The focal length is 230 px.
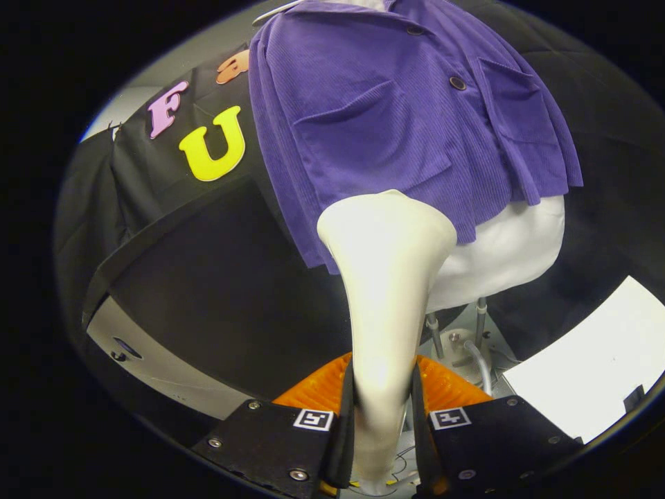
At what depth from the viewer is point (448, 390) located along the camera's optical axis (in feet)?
0.247

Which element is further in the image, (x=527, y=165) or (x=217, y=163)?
(x=217, y=163)

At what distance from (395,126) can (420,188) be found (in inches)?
3.04

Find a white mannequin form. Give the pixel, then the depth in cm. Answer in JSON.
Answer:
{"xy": [512, 249], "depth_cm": 21.7}

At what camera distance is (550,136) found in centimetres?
13.7

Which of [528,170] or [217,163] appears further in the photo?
[217,163]

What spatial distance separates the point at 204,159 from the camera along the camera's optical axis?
0.701 m

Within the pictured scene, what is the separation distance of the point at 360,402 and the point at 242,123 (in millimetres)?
879

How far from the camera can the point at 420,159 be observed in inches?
7.57

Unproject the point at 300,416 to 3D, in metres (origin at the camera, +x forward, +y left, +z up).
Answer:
(0.063, 0.017, -0.070)

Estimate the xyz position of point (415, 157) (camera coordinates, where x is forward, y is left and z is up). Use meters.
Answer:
(0.194, -0.076, 0.104)

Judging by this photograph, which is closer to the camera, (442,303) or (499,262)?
(499,262)

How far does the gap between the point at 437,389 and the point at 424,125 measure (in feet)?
0.784

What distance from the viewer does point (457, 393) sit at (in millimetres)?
71

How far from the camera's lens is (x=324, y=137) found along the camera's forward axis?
20.6 cm

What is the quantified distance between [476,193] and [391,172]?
0.092 meters

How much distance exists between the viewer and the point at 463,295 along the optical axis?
26.7 cm

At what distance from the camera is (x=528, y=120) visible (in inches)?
5.48
